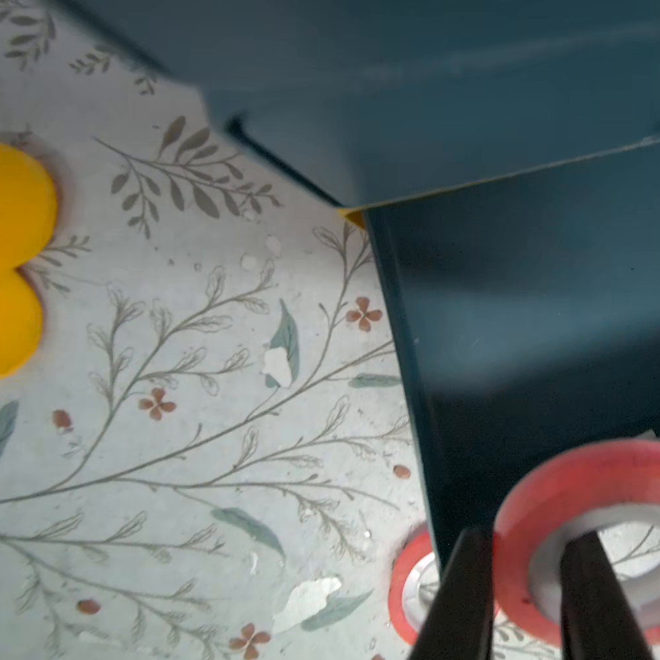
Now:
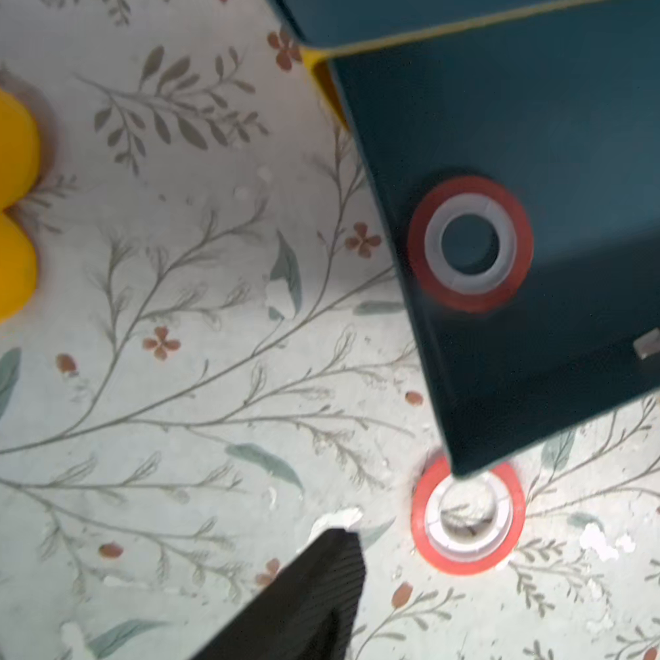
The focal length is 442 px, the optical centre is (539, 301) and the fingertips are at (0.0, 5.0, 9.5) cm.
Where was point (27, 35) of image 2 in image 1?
[53, 99]
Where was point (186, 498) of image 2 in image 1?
[168, 558]
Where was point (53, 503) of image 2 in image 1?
[36, 556]
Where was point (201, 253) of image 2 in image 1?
[204, 318]
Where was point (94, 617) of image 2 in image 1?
out of view
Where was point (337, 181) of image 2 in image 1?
[344, 255]
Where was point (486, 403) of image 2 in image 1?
[474, 482]
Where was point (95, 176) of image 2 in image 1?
[107, 238]
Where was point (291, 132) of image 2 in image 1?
[302, 205]
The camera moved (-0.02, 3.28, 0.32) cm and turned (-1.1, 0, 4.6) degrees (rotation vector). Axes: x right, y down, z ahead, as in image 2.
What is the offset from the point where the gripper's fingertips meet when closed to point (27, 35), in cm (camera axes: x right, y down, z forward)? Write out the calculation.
In image 1: (53, 99)
Lens distortion: small
Corrected for the turn = (53, 99) rotated by (1.1, 0, -4.6) degrees = (34, 129)
Disparity in y = 129 - 35 = 94 px
Pixels from centre = 129 - 301 = -172 px
Depth = (focal length * move down - pixels from centre * move ahead) / disparity = (442 * 3.28 - (-172) * 0.32) / 94 = (1449.76 - (-55.04)) / 94 = 1504.8 / 94 = 16.0 cm
Right of the camera ~ -18.6 cm
Down from the camera ~ -9.1 cm
From the fingertips = (right, down, depth) - fingertips = (-18.6, -9.1, 16.0) - (0.0, 5.0, 9.5) = (-18.6, -14.1, 6.5) cm
Between the fingers? no
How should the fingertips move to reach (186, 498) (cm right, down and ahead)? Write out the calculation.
In image 1: (168, 558)
Lens distortion: small
Corrected for the turn = (168, 558) rotated by (1.1, 0, -4.6) degrees = (193, 575)
Disparity in y = 575 - 498 = 77 px
Pixels from centre = 575 - 301 = 274 px
Depth = (focal length * move down - pixels from centre * move ahead) / disparity = (442 * 3.28 - 274 * 0.32) / 77 = (1449.76 - 87.68) / 77 = 1362.08 / 77 = 17.7 cm
Right of the camera ~ -14.1 cm
Down from the camera ~ 7.4 cm
From the fingertips = (right, down, depth) - fingertips = (-14.1, 7.4, 17.7) - (0.0, 5.0, 9.5) = (-14.1, 2.4, 8.2) cm
Between the fingers? no
